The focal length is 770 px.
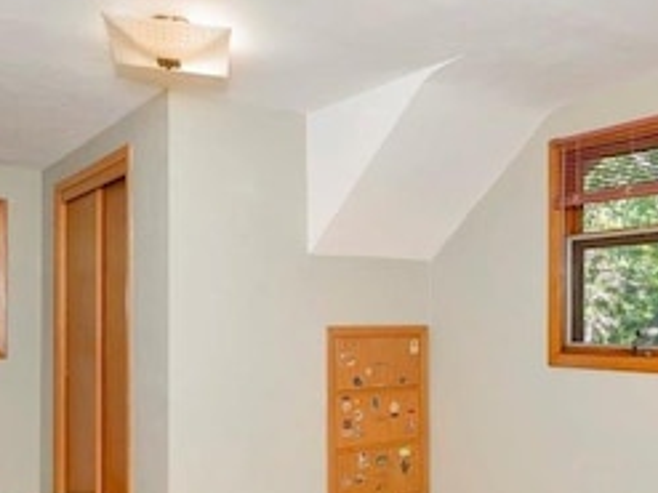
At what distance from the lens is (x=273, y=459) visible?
3.77 meters

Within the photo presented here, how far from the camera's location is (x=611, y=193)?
11.9 ft

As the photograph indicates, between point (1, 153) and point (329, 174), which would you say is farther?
point (1, 153)

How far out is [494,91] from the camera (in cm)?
363

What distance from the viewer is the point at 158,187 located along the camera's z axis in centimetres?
368

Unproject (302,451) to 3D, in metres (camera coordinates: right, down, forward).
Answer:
(-0.14, 1.08, 3.88)

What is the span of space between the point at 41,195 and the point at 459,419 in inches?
127

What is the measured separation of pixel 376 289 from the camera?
430 cm

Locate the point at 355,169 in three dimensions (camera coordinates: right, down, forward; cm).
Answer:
(12, -34, 373)

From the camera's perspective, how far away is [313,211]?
4.02m

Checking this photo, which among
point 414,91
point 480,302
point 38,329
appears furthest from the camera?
point 38,329

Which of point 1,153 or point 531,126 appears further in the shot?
point 1,153

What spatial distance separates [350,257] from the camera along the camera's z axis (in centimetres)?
420

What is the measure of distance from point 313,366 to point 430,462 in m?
1.01

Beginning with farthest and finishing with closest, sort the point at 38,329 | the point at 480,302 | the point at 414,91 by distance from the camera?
the point at 38,329
the point at 480,302
the point at 414,91

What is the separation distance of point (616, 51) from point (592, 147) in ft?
2.23

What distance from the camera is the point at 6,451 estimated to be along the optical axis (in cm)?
509

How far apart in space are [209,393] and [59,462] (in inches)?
72.8

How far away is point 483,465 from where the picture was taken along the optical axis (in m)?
4.07

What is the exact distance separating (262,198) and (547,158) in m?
1.43

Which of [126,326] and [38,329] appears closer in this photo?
[126,326]

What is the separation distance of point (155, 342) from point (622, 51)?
2.37 meters

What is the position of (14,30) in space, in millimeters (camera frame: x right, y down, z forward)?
(-1137, -757, 2889)
